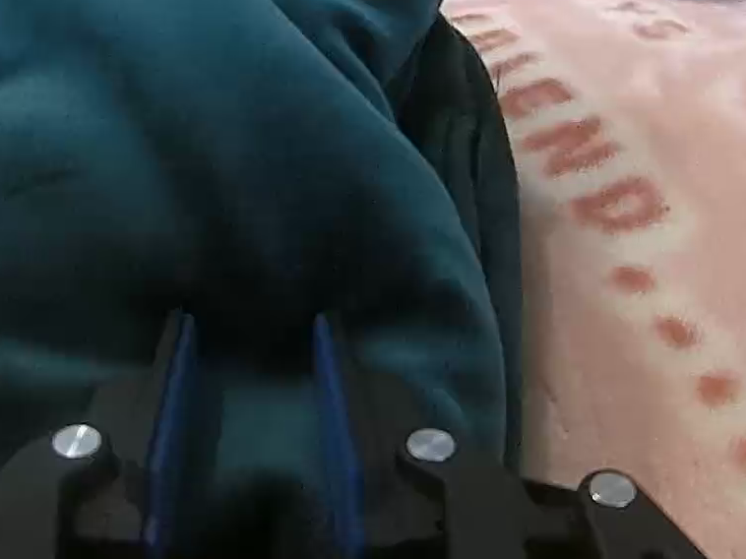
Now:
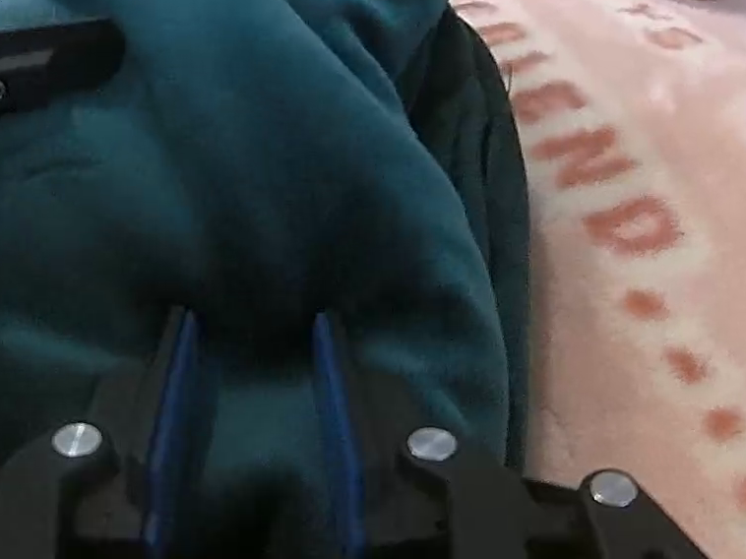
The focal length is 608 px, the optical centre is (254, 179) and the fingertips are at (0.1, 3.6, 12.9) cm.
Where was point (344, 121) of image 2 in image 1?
[337, 123]
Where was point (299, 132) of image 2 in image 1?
[292, 135]
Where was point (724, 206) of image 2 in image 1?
[711, 180]
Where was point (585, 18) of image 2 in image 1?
[573, 19]
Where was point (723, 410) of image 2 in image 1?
[716, 374]
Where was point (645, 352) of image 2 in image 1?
[634, 323]
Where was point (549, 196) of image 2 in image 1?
[537, 184]
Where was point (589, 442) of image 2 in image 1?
[581, 413]
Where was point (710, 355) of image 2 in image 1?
[699, 322]
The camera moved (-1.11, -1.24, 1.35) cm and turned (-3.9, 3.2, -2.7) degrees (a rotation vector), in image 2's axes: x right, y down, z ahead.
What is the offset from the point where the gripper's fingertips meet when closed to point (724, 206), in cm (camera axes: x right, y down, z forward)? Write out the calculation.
In image 1: (711, 180)
Lens distortion: too large to triangulate
Estimated depth: about 15.4 cm
Right of the camera: about 15.3 cm
Down from the camera: about 0.9 cm
From the fingertips = (right, down, depth) - fingertips = (15.3, 0.9, 15.4) - (0.1, 3.6, 12.9) = (15.2, -2.7, 2.5) cm
Would closing now pinch that exact spot? no
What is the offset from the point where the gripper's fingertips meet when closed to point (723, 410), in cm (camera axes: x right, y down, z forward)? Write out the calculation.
In image 1: (716, 374)
Lens distortion: too large to triangulate
Estimated depth: about 11.4 cm
Right of the camera: about 12.2 cm
Down from the camera: about 6.0 cm
From the fingertips = (right, down, depth) - fingertips = (12.2, 6.0, 11.4) - (0.1, 3.6, 12.9) = (12.1, 2.4, -1.5) cm
Would closing now pinch that exact spot? no
